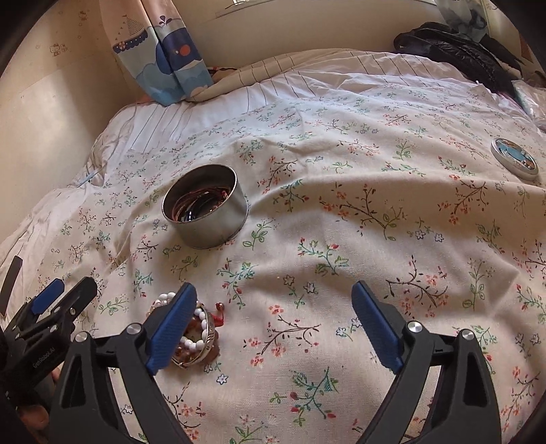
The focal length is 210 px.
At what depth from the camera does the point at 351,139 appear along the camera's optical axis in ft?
0.845

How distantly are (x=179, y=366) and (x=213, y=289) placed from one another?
3.31 inches

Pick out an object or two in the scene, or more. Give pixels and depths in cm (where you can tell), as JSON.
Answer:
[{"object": "small red tassel", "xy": [220, 316], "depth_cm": 17.3}, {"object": "black jacket", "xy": [454, 44]}, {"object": "round lid", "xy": [515, 158]}]

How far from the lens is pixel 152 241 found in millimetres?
246

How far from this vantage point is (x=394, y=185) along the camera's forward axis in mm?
166

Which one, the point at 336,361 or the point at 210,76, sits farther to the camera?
the point at 210,76

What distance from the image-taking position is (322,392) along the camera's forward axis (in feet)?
0.318

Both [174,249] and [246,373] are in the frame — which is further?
[174,249]

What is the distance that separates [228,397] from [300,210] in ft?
0.592

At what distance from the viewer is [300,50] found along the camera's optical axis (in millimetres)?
718

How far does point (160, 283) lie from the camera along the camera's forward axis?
21.0 cm

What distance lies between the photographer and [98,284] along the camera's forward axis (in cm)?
26.0

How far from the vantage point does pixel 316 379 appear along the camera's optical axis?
0.105 meters

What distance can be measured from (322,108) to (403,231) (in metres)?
0.299

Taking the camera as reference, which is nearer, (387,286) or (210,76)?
(387,286)

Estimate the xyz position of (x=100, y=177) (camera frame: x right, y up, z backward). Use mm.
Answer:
(-579, 174, -507)

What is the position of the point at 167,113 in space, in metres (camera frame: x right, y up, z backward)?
(-0.434, 0.468, -0.676)

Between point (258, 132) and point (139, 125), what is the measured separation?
0.581m
